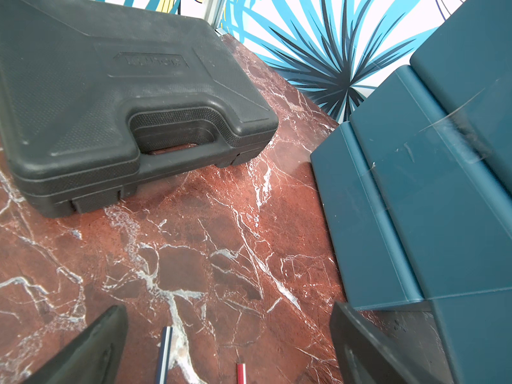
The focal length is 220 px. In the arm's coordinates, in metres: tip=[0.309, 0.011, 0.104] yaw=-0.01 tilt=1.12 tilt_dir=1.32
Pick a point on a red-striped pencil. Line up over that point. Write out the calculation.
Red-striped pencil: at (240, 365)
Going straight down, the gripper lands at: (175, 326)
Error right in the picture ≈ 0.051 m
Error up in the picture ≈ -0.024 m
Picture right, in the arm's axes = (cos(yaw), sin(yaw)) = (cos(-0.01), sin(-0.01)) = (1.000, -0.010)
Picture up, in the arm's axes = (-sin(yaw), cos(yaw)) = (0.010, 1.000)
Move = error right · picture right + error up · picture up = 0.051 · (1.000, -0.010) + (-0.024) · (0.010, 1.000) = (0.051, -0.025) m
New position = tip + move = (0.309, 0.011) + (0.051, -0.025) = (0.360, -0.014) m
Length of the move = √(0.051² + (-0.025)²) = 0.057 m
Lined up before moving (within 0.02 m)? 0.057 ≥ 0.02, so no
